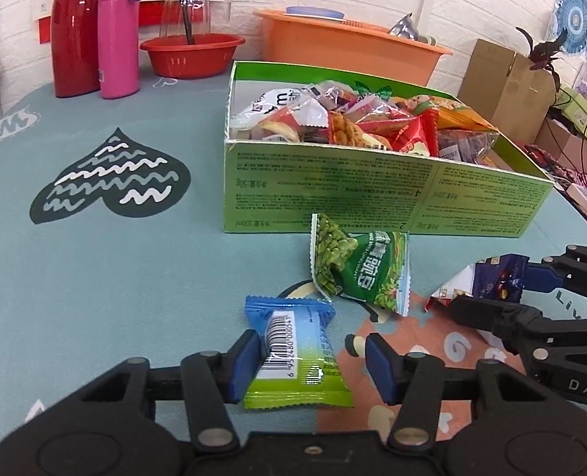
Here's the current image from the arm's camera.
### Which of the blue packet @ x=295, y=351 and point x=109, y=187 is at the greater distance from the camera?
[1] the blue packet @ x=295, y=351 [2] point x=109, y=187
2

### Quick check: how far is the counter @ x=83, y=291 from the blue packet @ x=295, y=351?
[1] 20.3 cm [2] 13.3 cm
2

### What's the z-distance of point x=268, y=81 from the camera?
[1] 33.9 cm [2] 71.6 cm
1

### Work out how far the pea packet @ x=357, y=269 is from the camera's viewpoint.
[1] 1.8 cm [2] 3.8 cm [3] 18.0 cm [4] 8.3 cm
3

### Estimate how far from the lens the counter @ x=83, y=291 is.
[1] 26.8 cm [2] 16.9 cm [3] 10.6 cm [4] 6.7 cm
2

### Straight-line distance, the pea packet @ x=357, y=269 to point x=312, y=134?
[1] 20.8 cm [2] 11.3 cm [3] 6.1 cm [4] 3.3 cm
2

